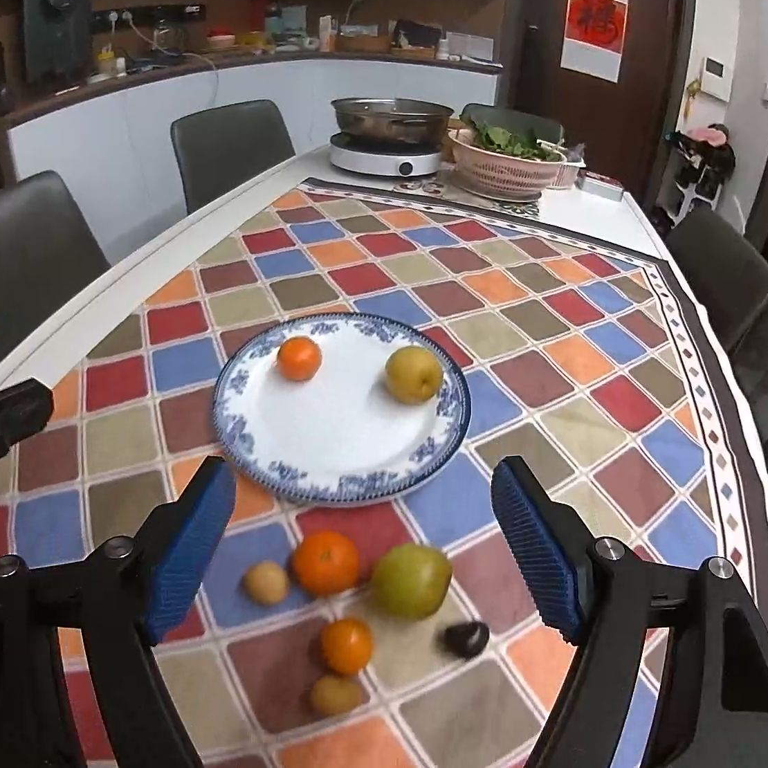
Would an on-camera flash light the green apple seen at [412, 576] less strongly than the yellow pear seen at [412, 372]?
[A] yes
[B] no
B
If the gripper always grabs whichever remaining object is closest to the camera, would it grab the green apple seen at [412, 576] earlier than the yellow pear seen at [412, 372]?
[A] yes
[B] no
A
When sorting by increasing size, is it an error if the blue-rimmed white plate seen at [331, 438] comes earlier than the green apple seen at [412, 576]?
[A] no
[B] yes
B
